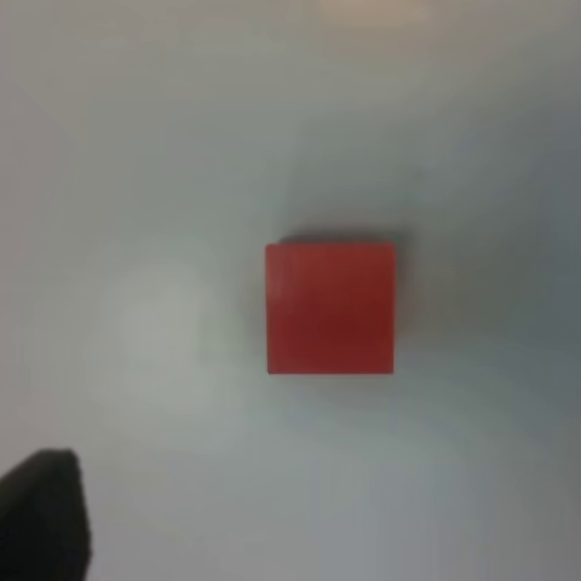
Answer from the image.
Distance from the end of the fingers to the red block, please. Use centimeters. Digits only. 11
